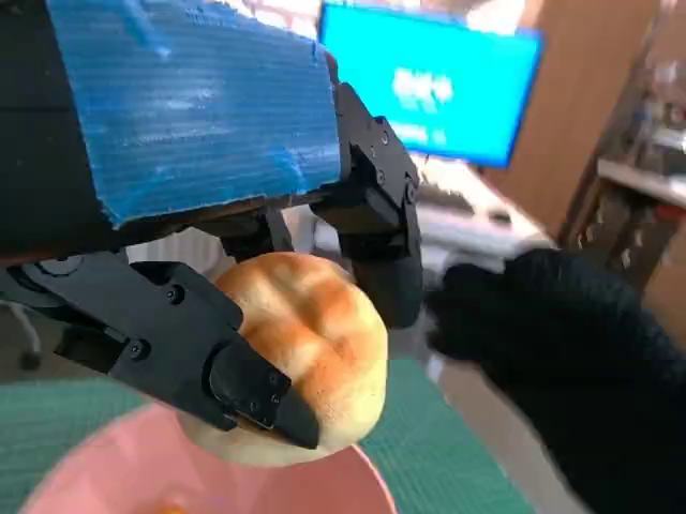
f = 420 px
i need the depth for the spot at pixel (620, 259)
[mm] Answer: 2460 mm
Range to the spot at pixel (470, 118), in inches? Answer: 43.8 in
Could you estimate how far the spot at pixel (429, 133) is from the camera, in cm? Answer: 113.2 cm
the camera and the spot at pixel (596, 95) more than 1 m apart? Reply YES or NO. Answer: YES
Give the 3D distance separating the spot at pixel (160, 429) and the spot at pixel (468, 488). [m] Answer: 0.286 m
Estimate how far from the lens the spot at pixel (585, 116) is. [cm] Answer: 273.9 cm
